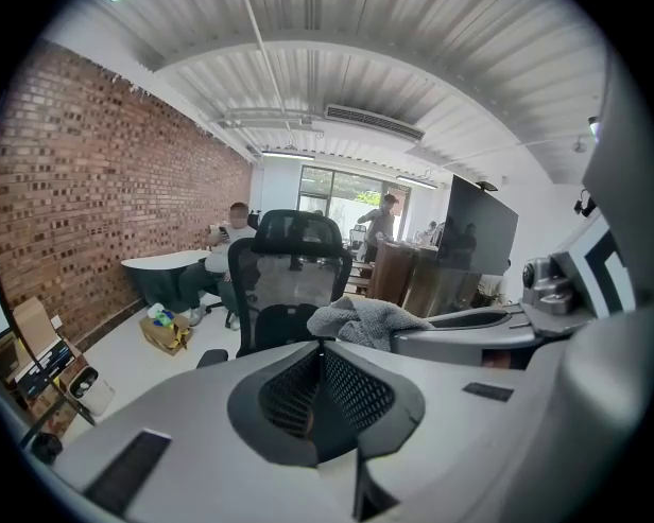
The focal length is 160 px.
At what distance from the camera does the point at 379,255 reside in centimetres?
157.2

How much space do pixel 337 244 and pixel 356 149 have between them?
3339mm

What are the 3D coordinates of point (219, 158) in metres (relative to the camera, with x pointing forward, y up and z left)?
(2.178, 1.804, 1.888)

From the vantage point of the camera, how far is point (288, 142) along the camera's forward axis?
118.44 inches

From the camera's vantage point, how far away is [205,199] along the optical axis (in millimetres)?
2137

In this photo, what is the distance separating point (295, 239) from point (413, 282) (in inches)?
49.80

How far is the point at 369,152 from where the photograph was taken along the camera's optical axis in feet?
9.613

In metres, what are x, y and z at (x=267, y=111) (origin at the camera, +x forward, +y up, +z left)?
(1.685, 2.145, 0.851)

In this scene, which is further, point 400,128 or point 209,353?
point 400,128

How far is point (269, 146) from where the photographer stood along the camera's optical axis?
3264mm

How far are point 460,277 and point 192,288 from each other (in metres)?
2.522

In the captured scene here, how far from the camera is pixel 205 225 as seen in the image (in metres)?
2.272

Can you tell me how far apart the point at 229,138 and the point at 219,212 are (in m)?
1.418

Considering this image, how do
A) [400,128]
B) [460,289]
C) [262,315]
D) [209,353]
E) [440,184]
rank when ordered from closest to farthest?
[209,353]
[262,315]
[460,289]
[400,128]
[440,184]

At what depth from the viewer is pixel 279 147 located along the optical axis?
3.328 meters

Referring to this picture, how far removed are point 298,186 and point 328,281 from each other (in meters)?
3.810

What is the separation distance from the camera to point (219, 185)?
7.893 ft

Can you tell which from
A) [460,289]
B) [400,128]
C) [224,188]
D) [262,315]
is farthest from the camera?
[224,188]

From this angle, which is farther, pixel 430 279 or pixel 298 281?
pixel 430 279

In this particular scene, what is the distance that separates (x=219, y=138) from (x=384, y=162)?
3.501 metres

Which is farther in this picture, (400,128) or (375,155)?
(375,155)

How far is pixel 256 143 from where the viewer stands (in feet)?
8.752

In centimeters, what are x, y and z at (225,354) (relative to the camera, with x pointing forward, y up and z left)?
(38.8, -27.9, 29.7)
